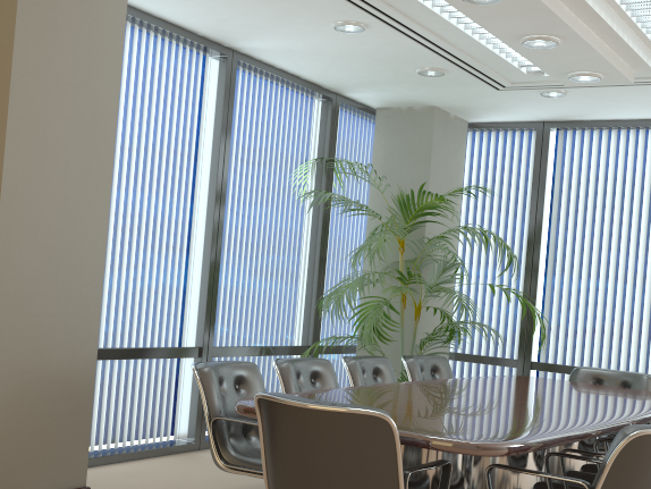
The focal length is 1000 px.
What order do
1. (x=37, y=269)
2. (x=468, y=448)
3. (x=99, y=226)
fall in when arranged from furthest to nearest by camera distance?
(x=99, y=226) > (x=37, y=269) > (x=468, y=448)

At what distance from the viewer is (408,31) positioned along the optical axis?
666 cm

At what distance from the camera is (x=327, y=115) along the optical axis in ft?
29.3

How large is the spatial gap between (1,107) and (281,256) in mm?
4005

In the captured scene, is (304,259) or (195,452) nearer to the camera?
(195,452)

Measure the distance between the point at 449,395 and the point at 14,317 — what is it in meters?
2.45

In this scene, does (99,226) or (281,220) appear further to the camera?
(281,220)

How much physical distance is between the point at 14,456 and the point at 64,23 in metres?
2.25

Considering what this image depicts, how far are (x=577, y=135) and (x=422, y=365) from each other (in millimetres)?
3253

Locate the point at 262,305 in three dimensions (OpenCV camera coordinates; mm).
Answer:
(-531, 516, 8381)

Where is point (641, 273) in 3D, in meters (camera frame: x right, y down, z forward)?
(2.82, 0.27, 9.16)

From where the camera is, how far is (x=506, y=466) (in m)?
4.23

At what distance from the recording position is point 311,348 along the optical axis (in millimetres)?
8383

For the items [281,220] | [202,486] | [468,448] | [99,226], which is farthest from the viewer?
[281,220]

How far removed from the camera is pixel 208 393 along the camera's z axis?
502 cm

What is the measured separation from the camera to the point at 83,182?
533 cm

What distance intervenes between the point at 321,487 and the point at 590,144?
253 inches

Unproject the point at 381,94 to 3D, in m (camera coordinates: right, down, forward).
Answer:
(0.49, -1.32, 8.91)

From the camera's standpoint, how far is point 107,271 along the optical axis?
663 centimetres

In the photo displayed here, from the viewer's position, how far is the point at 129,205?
6.81 meters

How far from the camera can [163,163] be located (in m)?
7.10

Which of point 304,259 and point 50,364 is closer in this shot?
point 50,364

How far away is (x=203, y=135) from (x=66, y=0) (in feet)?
8.11
